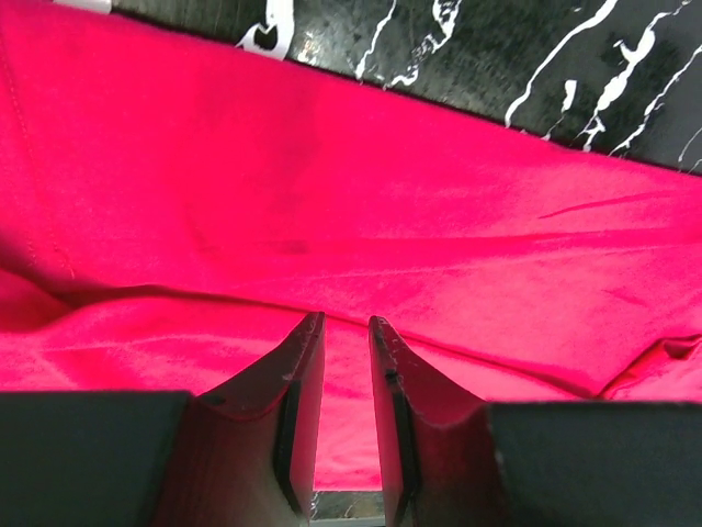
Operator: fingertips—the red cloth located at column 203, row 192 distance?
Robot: The separation between the fingertips and the red cloth measures 6.6 cm.
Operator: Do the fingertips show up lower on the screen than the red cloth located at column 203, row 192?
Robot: Yes.
